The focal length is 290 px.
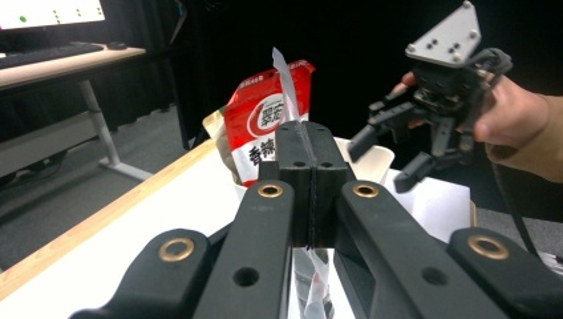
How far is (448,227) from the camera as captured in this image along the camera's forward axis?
0.43 metres

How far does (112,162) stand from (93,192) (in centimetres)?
22.5

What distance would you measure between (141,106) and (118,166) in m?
0.89

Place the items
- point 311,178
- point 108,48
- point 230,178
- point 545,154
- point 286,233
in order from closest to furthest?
point 286,233 → point 311,178 → point 545,154 → point 230,178 → point 108,48

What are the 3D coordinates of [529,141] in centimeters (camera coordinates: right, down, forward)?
(27.3, -2.0, 31.5)

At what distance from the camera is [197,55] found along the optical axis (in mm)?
1409

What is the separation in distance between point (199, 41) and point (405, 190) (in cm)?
134.2

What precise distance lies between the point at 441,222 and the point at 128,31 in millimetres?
2519

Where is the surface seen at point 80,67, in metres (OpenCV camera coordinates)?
(-0.768, -0.354, 1.092)

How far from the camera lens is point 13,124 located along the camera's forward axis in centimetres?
171.9

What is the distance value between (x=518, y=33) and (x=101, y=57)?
1.48 meters

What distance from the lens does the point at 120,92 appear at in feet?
7.63

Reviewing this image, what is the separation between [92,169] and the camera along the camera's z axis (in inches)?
73.80

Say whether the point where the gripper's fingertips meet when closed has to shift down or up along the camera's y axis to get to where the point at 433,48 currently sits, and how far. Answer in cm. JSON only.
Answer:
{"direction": "up", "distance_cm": 10.1}

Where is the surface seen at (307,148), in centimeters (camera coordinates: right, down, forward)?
(0.9, -0.4, 10.0)

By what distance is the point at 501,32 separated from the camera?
778 millimetres

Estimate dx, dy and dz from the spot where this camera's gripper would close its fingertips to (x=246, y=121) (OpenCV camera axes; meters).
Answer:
(-0.054, -0.050, 0.302)

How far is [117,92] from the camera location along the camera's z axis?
2.30m

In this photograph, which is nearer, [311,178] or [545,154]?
[311,178]

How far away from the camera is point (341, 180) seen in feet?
0.29

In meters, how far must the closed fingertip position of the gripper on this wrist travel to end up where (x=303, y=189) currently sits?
0.02

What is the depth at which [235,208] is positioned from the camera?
19.15 inches

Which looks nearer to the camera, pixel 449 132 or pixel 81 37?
pixel 449 132

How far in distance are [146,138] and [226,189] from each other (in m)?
1.94

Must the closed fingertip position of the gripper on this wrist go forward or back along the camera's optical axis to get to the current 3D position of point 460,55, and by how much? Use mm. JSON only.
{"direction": "forward", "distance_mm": 147}

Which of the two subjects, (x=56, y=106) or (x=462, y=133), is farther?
(x=56, y=106)

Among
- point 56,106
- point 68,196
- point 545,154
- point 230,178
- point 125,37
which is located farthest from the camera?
point 125,37
